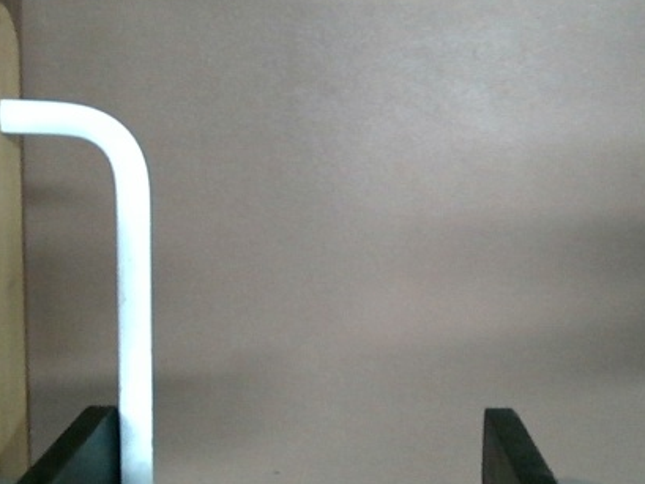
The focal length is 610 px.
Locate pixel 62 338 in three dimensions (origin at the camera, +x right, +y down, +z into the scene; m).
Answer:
(-0.116, 0.043, 0.277)

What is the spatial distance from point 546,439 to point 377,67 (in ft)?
0.696

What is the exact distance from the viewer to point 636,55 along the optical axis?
1.014ft

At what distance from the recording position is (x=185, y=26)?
0.271 m

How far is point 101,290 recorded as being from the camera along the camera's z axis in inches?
10.95

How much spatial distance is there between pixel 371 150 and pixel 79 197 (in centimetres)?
13.4

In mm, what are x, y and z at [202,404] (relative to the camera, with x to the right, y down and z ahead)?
(-56, 76, 291)

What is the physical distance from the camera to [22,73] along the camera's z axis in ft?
0.862

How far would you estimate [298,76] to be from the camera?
0.282 meters

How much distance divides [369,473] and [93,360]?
0.472 feet

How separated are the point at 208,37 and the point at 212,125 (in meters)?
0.040

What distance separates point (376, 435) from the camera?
0.307 m

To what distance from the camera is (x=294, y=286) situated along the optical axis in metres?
0.292

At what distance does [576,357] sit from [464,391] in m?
0.065

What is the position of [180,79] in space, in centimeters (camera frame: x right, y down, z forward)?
(-6.4, -7.3, 27.4)

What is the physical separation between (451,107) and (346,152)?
5.7 centimetres

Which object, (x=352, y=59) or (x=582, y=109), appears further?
(x=582, y=109)

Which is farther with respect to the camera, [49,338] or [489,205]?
[489,205]

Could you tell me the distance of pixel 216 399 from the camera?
11.50 inches

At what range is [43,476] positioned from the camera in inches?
4.95
